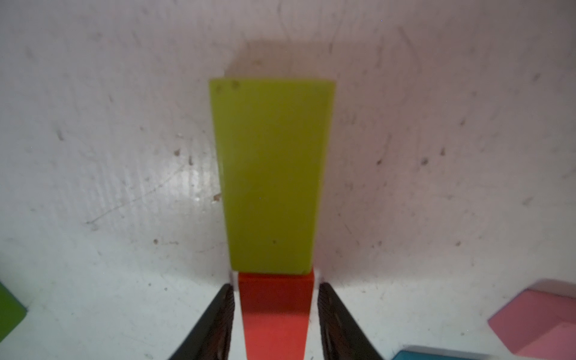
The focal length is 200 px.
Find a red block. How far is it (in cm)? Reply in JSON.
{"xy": [274, 296], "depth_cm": 8.3}
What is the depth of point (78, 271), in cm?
9.4
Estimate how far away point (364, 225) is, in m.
0.084
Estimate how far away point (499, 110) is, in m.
0.063
